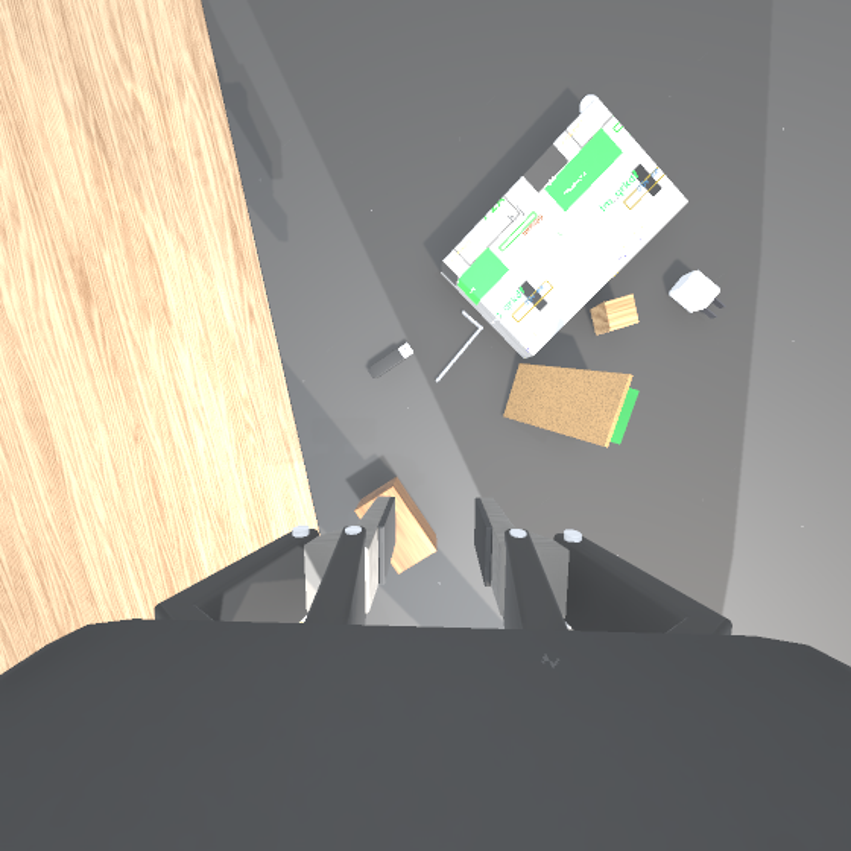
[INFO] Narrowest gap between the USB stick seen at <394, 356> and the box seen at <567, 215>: 0.077 metres
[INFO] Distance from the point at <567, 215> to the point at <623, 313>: 0.108 metres
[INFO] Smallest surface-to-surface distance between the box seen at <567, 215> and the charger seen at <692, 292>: 0.055 metres
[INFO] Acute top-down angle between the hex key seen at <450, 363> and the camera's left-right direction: 50°
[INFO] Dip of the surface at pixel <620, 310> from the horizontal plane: 0°
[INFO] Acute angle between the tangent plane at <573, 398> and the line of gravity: 34°
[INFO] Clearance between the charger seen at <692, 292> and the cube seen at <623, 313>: 0.053 metres
